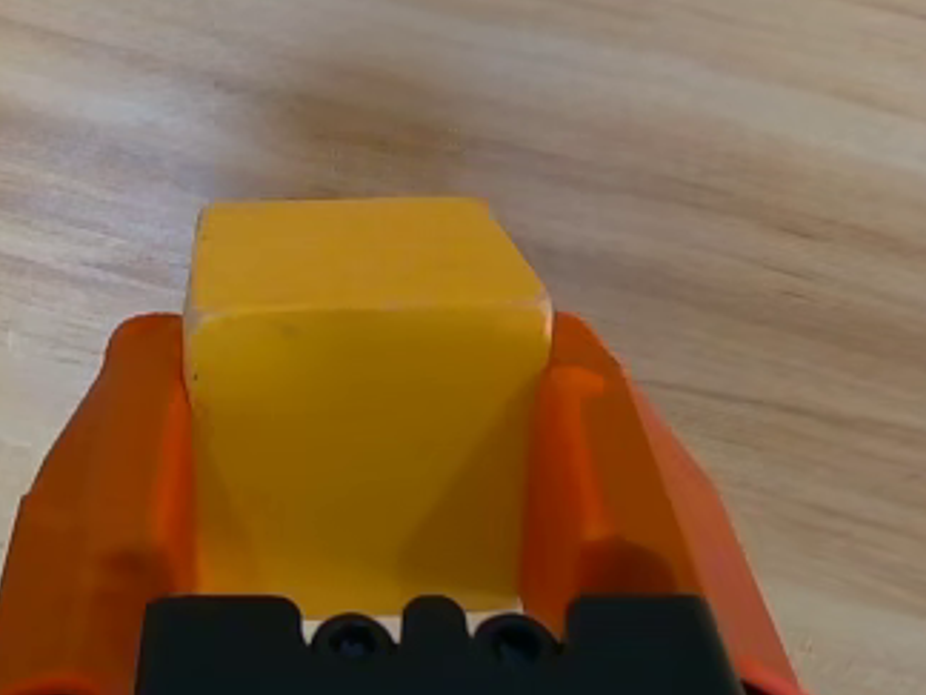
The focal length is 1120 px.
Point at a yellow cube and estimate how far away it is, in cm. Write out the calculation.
Pixel: (367, 336)
Edges: (193, 411), (530, 403)
Apparent size = √((530 − 193)² + (411 − 403)²) = 337 px
Physical size ≈ 3.9 cm
Depth = focal length × physical size ÷ apparent size = 1120 × 3.9 ÷ 337 = 13.0 cm
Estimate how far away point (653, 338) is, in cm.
23.0
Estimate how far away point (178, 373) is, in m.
0.134
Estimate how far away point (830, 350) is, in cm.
23.1
